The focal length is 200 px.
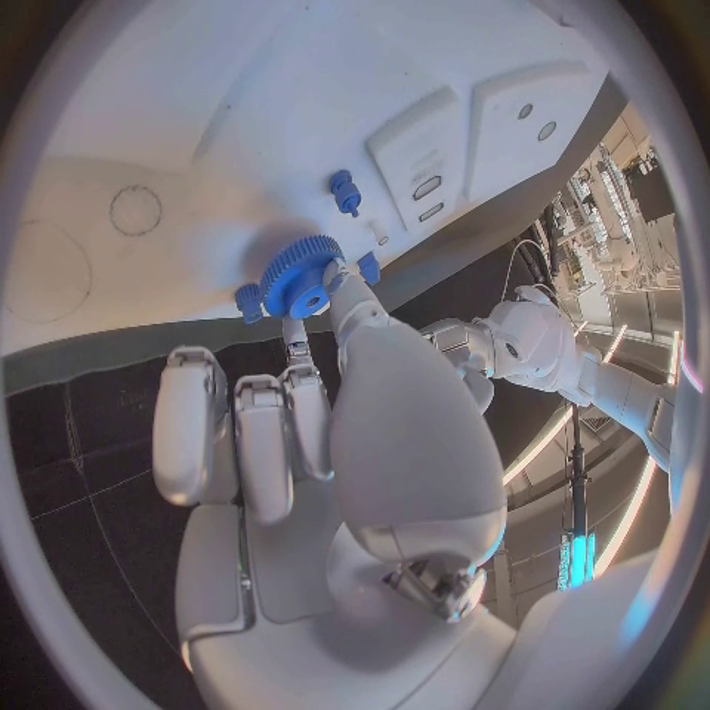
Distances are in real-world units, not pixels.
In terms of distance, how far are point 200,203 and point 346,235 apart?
113 millimetres

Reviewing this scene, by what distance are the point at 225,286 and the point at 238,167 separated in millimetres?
85

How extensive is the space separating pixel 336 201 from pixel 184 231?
0.081 meters

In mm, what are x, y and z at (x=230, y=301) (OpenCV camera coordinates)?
(-101, -37, 150)

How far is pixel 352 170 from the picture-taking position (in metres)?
0.094

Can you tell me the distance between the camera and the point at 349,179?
0.309 ft

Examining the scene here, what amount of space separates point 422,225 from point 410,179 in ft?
0.247

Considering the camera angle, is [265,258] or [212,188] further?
[265,258]

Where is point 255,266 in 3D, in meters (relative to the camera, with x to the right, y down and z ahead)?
(-0.068, -0.051, 0.131)

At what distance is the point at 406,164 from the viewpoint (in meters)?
0.092

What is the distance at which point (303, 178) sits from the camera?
0.085 m

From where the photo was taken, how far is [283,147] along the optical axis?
6.4 cm

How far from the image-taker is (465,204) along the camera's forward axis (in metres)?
0.168

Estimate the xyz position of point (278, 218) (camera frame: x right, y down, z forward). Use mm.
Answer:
(-40, -64, 102)

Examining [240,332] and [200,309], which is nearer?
[200,309]

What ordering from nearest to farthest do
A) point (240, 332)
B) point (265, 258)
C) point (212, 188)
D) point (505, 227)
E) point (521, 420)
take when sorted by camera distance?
point (212, 188), point (265, 258), point (240, 332), point (505, 227), point (521, 420)

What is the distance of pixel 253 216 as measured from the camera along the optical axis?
9.1 cm

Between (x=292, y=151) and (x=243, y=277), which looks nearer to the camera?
(x=292, y=151)

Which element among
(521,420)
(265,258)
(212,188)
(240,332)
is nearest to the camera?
(212,188)

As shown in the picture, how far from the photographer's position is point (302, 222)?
0.379 feet

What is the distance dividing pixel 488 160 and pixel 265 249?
0.176 metres

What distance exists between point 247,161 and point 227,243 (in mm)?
46

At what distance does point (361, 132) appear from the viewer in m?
0.072
